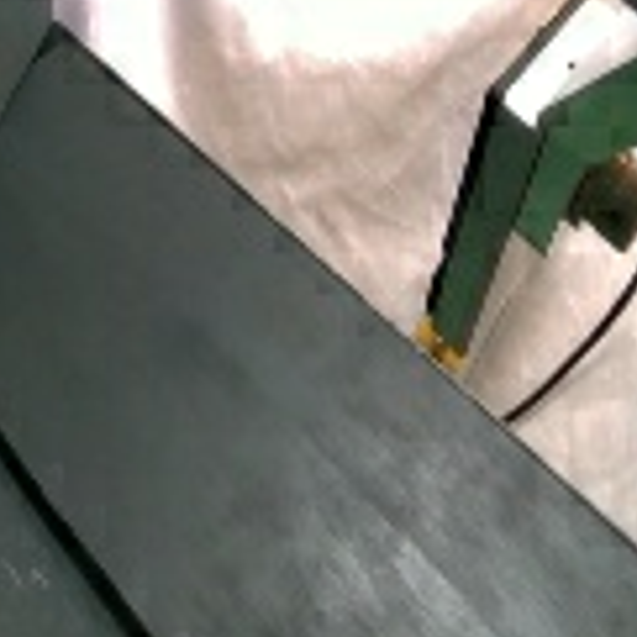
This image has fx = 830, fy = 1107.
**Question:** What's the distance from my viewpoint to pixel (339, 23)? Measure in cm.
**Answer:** 62.8 centimeters

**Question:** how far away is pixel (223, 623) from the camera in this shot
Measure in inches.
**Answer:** 15.6 inches

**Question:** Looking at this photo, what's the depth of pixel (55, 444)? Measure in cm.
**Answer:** 43.3 centimeters

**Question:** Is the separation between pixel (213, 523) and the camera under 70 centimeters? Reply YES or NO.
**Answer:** YES

